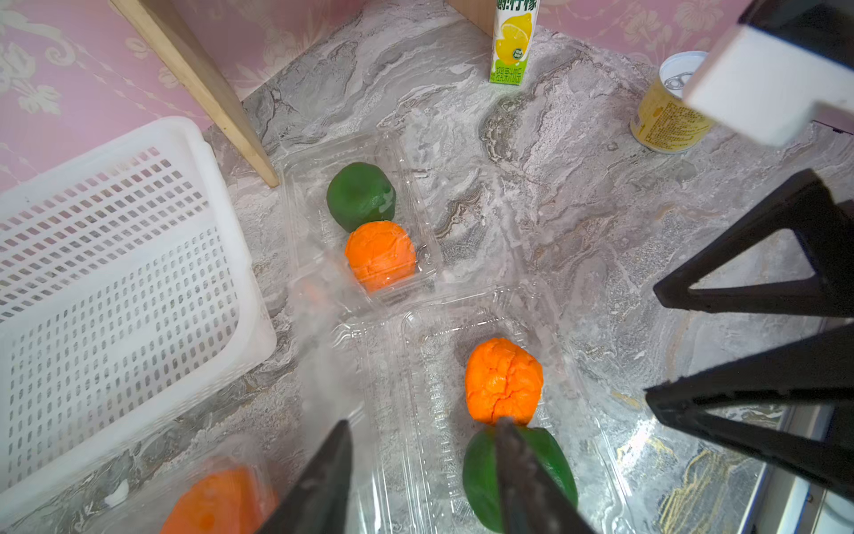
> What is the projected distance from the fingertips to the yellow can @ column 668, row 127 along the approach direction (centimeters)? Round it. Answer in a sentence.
The gripper's remaining advance to be level with the yellow can @ column 668, row 127 is 29 cm.
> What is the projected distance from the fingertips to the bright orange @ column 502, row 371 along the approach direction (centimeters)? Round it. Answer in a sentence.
The gripper's remaining advance to be level with the bright orange @ column 502, row 371 is 11 cm.
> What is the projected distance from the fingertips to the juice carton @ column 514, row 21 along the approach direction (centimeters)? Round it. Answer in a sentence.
The gripper's remaining advance to be level with the juice carton @ column 514, row 21 is 36 cm.
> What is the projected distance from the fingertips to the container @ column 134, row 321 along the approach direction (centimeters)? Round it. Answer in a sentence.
The gripper's remaining advance to be level with the container @ column 134, row 321 is 20 cm.
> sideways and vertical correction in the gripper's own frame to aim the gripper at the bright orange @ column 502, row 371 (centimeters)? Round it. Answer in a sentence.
It's 6 cm to the right and 8 cm down in the gripper's frame.
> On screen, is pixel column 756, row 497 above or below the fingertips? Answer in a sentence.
In the photo, pixel column 756, row 497 is below the fingertips.
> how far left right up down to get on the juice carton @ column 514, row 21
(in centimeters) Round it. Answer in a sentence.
To line the gripper up with the juice carton @ column 514, row 21, it should move 11 cm to the right and 16 cm up.
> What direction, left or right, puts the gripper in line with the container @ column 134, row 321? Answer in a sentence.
Compared with the jaws, the container @ column 134, row 321 is off to the left.
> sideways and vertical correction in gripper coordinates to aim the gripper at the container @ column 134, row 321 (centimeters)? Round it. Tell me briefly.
Go 31 cm to the left and 11 cm down.
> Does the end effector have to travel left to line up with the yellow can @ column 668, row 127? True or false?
false
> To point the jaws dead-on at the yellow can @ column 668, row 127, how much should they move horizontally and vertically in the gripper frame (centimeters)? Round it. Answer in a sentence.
It's 26 cm to the right and 6 cm up in the gripper's frame.
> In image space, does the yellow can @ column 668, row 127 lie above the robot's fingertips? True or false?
True.
